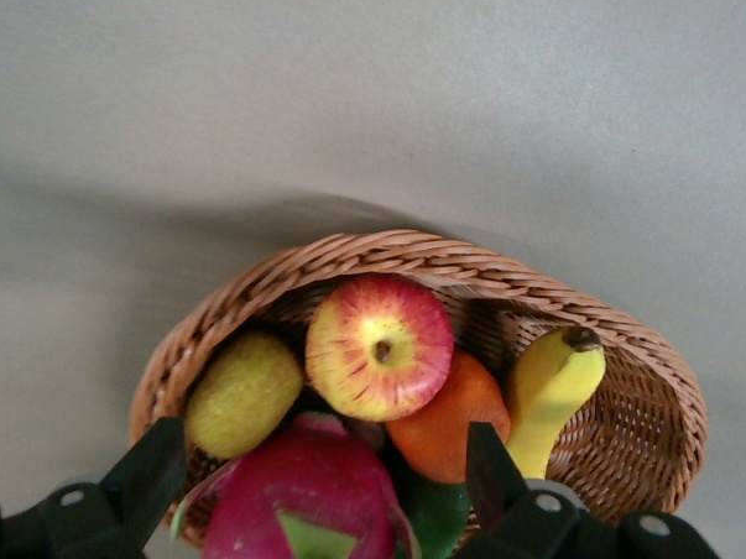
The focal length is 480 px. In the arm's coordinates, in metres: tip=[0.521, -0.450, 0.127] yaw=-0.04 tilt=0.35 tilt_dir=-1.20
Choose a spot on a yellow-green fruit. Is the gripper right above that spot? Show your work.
Yellow-green fruit: at (241, 393)
Where the gripper would land: (315, 359)
Offset right in the picture ≈ -0.035 m
Offset up in the picture ≈ -0.018 m
Picture right, in the arm's axes = (cos(yaw), sin(yaw)) = (cos(-0.04), sin(-0.04)) = (0.999, -0.040)
Picture up, in the arm's axes = (-sin(yaw), cos(yaw)) = (0.040, 0.999)
Move = offset right × picture right + offset up × picture up = -0.035 × (0.999, -0.040) + (-0.018) × (0.040, 0.999) = (-0.036, -0.017) m
Goal = tip + move = (0.521, -0.450) + (-0.036, -0.017) = (0.485, -0.467) m
Length of the move = √((-0.036)² + (-0.017)²) = 0.040 m
Lined up (within 0.02 m)? 0.040 ≥ 0.02, so no
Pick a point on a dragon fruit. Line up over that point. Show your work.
Dragon fruit: at (311, 491)
Where the gripper would land: (315, 359)
Offset right in the picture ≈ -0.007 m
Offset up in the picture ≈ -0.059 m
Picture right, in the arm's axes = (cos(yaw), sin(yaw)) = (cos(-0.04), sin(-0.04)) = (0.999, -0.040)
Picture up, in the arm's axes = (-sin(yaw), cos(yaw)) = (0.040, 0.999)
Move = offset right × picture right + offset up × picture up = -0.007 × (0.999, -0.040) + (-0.059) × (0.040, 0.999) = (-0.009, -0.059) m
Goal = tip + move = (0.521, -0.450) + (-0.009, -0.059) = (0.512, -0.509) m
Length of the move = √((-0.009)² + (-0.059)²) = 0.060 m
Already lined up (within 0.02 m)? 0.060 ≥ 0.02, so no
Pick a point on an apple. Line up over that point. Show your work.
Apple: at (380, 348)
Where the gripper would land: (315, 359)
Offset right in the picture ≈ 0.029 m
Offset up in the picture ≈ 0.005 m
Picture right, in the arm's axes = (cos(yaw), sin(yaw)) = (cos(-0.04), sin(-0.04)) = (0.999, -0.040)
Picture up, in the arm's axes = (-sin(yaw), cos(yaw)) = (0.040, 0.999)
Move = offset right × picture right + offset up × picture up = 0.029 × (0.999, -0.040) + 0.005 × (0.040, 0.999) = (0.029, 0.004) m
Goal = tip + move = (0.521, -0.450) + (0.029, 0.004) = (0.550, -0.446) m
Length of the move = √(0.029² + 0.004²) = 0.029 m
Already lined up (within 0.02 m)? 0.029 ≥ 0.02, so no
